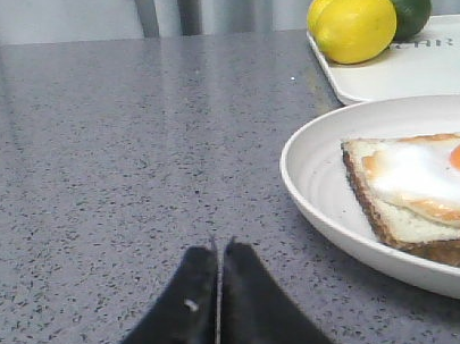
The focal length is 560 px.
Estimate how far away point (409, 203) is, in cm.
25.2
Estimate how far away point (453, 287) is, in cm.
20.0
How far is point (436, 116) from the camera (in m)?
0.356
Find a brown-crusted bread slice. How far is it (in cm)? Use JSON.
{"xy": [404, 231], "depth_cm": 23.8}
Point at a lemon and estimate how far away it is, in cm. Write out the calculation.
Pixel: (354, 28)
Endpoints: (315, 28), (395, 28)
Size in pixels = 395 - 315 = 80 px
Actual size ≈ 7.2 cm
Depth = focal length · actual size / size in pixels = 560 · 7.2 / 80 = 50.4 cm
